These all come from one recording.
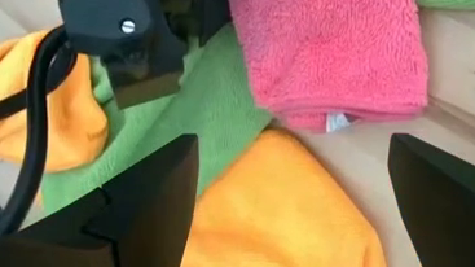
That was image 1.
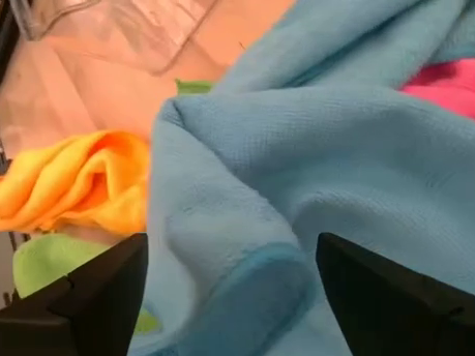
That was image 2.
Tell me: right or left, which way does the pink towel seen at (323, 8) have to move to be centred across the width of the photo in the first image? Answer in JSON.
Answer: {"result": "left"}
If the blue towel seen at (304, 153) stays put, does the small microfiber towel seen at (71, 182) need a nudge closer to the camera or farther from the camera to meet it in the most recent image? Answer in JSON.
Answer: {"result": "closer"}
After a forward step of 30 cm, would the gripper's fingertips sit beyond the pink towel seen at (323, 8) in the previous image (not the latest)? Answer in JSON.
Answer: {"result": true}
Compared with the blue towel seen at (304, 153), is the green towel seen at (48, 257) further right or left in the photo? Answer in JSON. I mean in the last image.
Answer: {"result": "left"}
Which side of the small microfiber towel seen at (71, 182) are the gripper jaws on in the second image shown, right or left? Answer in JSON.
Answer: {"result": "right"}
